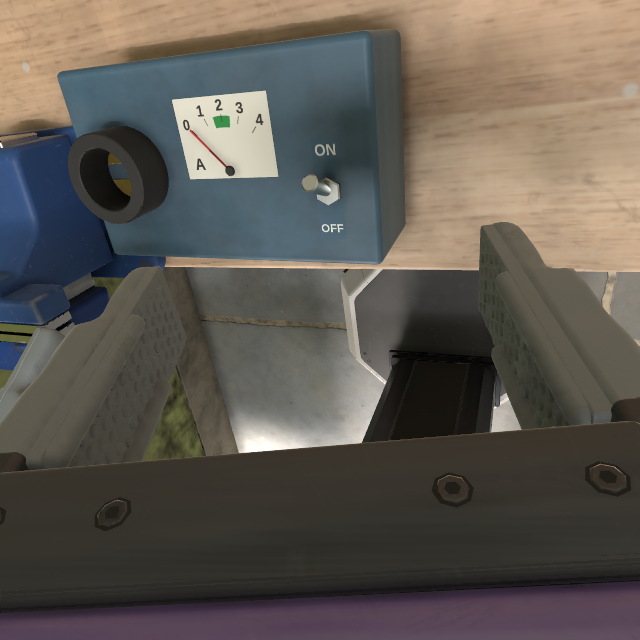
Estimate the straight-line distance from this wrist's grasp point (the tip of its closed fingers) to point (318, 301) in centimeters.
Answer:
131.8

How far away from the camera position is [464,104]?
0.966 ft

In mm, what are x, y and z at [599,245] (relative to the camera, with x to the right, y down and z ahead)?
(173, -46, 306)

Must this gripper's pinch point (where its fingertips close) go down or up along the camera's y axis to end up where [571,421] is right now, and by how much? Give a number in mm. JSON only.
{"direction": "down", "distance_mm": 27}

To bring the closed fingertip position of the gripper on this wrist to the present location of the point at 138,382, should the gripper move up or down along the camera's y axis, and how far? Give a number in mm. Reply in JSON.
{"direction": "down", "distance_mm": 27}

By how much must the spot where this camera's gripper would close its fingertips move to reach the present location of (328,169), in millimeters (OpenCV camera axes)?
(4, -72, 117)

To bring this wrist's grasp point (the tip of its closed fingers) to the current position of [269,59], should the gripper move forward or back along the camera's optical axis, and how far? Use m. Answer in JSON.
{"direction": "forward", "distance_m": 0.099}

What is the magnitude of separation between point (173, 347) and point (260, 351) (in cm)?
150.7

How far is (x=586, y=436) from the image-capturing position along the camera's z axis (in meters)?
0.063

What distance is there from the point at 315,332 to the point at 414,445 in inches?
57.67

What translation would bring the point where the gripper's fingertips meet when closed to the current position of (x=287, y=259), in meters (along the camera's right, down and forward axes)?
(-0.021, -0.027, 0.155)

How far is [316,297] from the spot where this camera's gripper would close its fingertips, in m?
1.314

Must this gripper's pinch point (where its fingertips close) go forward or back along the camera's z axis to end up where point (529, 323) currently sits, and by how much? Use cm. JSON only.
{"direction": "back", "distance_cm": 5.2}

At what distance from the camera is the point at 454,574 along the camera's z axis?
0.168ft

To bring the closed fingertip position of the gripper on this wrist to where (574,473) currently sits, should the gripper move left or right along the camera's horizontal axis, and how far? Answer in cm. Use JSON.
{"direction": "right", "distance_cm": 3.0}

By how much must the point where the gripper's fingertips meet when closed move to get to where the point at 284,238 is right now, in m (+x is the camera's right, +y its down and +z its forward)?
(-0.022, -0.039, 0.148)

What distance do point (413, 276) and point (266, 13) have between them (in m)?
0.784

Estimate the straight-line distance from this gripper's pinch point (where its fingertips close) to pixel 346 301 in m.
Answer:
1.026

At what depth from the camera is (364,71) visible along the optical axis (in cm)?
24.0

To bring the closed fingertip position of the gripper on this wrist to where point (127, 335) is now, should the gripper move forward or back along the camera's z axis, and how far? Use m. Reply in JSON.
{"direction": "back", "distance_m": 0.032}
